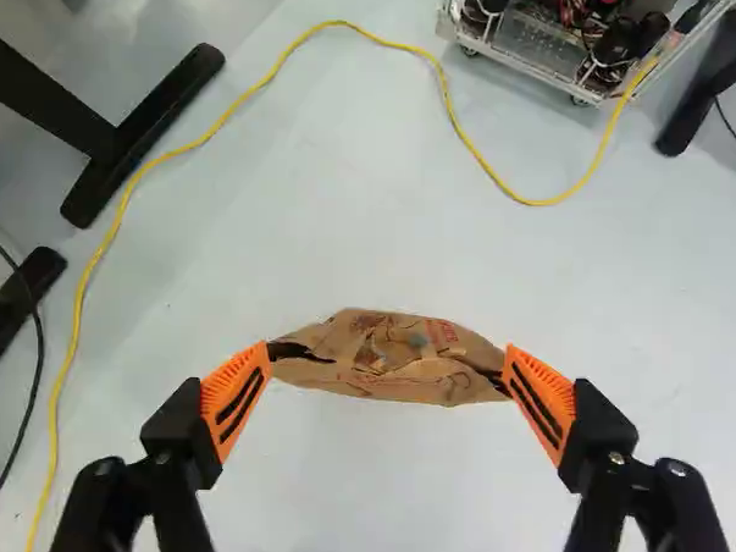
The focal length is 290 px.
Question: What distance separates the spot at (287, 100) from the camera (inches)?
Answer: about 32.3 in

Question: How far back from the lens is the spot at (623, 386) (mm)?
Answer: about 617 mm

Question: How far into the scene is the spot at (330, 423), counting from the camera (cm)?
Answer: about 65.1 cm

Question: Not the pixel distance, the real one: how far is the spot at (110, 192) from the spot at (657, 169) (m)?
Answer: about 1.401 m

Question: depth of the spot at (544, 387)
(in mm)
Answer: about 131 mm

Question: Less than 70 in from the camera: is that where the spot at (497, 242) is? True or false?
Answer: true

